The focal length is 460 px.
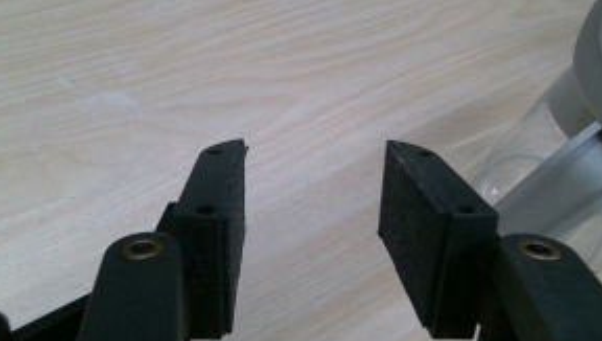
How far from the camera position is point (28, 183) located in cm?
19.5

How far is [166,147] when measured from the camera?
219mm

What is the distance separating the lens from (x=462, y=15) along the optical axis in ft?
1.080

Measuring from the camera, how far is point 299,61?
27.0 cm

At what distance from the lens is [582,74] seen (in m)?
0.143

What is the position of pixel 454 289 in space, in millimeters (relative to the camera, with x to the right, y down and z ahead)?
(29, 22, 85)

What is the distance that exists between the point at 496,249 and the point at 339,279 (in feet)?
0.413

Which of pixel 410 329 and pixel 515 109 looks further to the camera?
pixel 515 109

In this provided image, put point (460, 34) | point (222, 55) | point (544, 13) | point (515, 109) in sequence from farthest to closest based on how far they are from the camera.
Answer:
point (544, 13)
point (460, 34)
point (515, 109)
point (222, 55)

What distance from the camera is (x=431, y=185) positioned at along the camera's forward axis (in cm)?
9.2

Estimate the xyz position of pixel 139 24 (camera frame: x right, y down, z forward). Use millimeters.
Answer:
(-94, -85, 262)

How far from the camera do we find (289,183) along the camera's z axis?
222mm

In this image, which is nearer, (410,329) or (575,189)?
(575,189)

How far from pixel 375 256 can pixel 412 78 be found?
125 millimetres

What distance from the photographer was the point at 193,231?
80mm

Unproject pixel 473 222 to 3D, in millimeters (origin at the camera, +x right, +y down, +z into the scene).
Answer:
(30, 9, 81)

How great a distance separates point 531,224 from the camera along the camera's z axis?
16.4 centimetres

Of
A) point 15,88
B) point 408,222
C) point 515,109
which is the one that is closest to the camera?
point 408,222

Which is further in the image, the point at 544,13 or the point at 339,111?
the point at 544,13

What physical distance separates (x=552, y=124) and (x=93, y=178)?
0.195 meters

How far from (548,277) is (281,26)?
245 mm

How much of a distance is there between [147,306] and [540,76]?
31.7 cm

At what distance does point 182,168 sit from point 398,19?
7.32 inches
